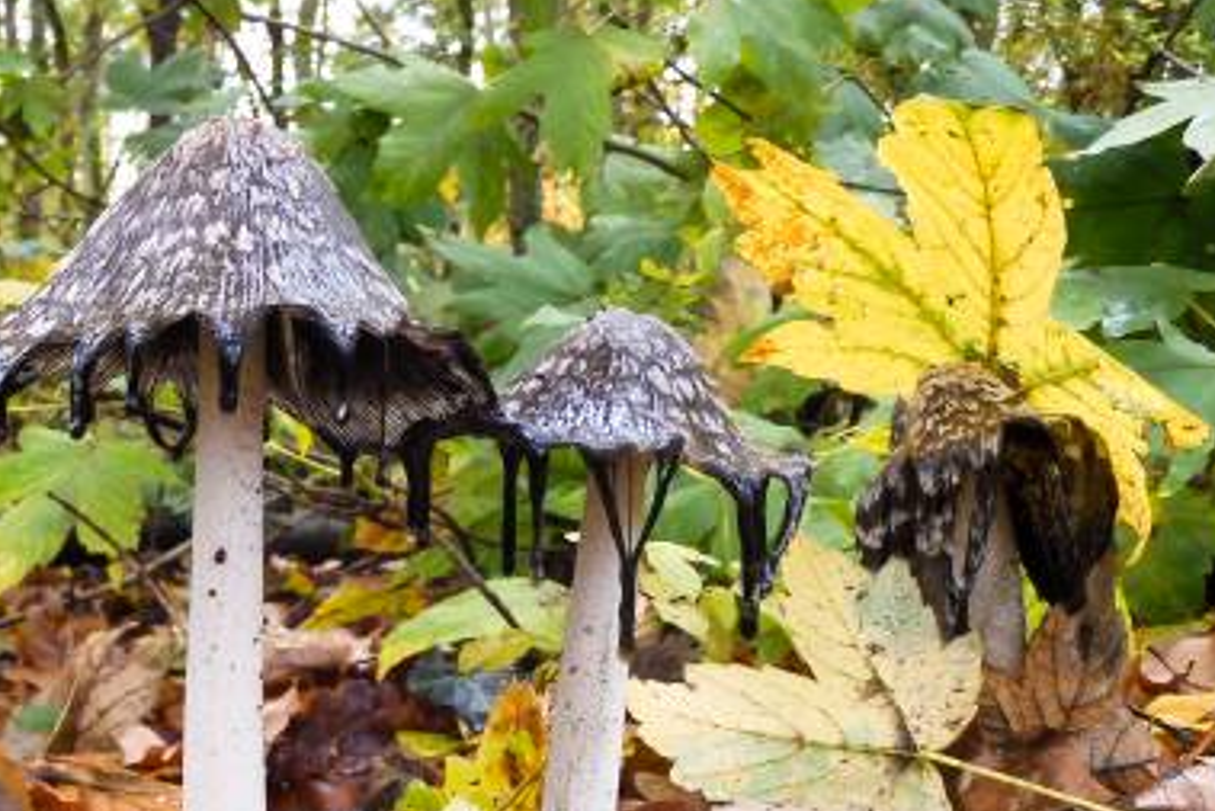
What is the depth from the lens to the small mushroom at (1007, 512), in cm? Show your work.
Edge pixels: (997, 369), (997, 662)
True span across the line of sight ≈ 4.9 cm
Span in pixels = 662 − 369 = 293 px
Focal length ≈ 1950 px
Depth = focal length × true span ÷ span in pixels = 1950 × 4.9 ÷ 293 = 32.6 cm
